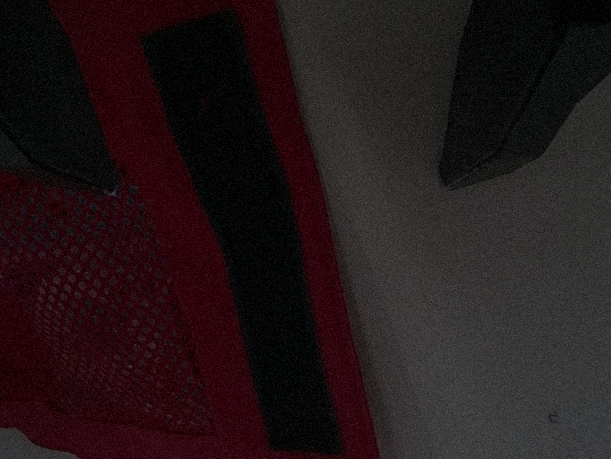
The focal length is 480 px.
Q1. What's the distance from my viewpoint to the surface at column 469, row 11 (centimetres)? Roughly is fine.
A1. 8 cm

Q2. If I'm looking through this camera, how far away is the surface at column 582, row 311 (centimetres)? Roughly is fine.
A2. 10 cm

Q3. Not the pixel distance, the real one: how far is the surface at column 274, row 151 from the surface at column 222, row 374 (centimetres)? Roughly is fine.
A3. 7 cm

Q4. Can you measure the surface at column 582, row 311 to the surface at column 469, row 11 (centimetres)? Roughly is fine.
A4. 7 cm

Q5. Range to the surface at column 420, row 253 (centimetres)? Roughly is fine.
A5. 11 cm

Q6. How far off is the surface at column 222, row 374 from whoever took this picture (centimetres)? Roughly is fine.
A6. 14 cm

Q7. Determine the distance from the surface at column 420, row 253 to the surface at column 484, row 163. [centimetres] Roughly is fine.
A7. 3 cm

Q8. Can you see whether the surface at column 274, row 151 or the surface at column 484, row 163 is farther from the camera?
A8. the surface at column 274, row 151

